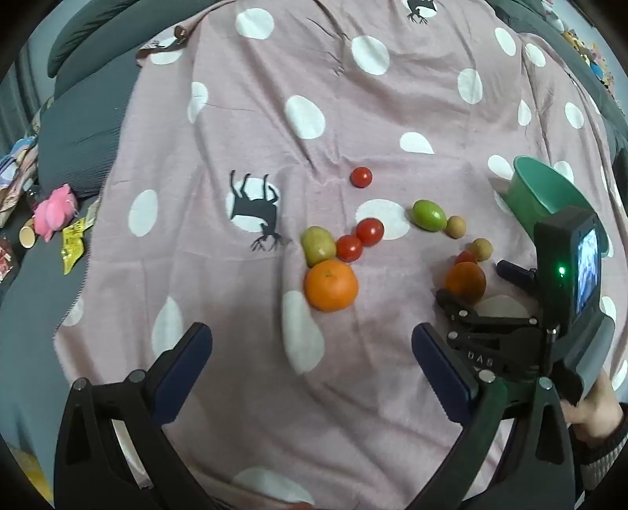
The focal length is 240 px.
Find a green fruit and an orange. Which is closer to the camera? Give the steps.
Green fruit: at (317, 241), depth: about 22.9 cm
Orange: at (330, 285), depth: about 19.4 cm
Compare the depths: 19.4 < 22.9
Closer: orange
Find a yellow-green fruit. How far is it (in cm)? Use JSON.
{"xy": [456, 225], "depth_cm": 24.7}
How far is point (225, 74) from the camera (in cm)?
26.5
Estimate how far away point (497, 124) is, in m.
0.341
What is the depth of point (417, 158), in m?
0.321
